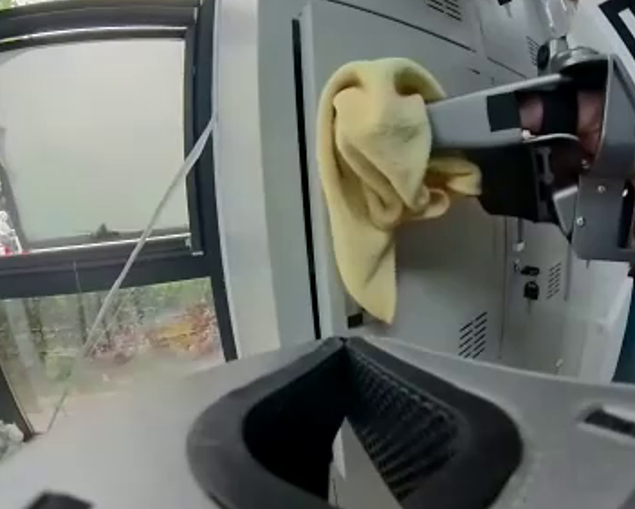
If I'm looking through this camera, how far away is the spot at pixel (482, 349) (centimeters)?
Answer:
34.3 centimeters.
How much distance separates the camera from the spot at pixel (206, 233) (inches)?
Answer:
32.2 inches.
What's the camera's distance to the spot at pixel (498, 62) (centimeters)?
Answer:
29.0 centimeters.
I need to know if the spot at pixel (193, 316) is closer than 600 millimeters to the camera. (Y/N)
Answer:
N.
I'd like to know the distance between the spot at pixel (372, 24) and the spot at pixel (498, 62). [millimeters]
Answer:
243 millimeters.
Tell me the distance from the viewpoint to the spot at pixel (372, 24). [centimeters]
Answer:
20.2 centimeters.
